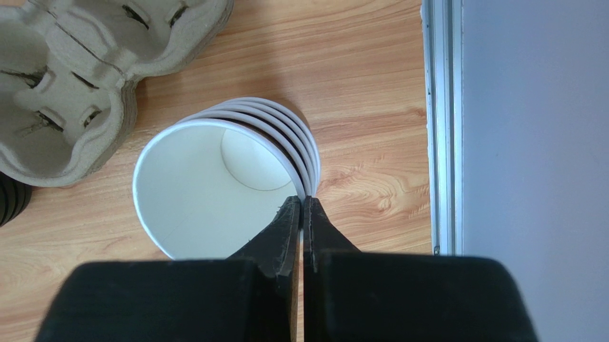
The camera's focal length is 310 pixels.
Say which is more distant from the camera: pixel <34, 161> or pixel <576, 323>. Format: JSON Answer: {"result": "pixel <576, 323>"}
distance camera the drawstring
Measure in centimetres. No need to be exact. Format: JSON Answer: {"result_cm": null}
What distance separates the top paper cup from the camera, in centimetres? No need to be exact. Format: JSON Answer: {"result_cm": 18}
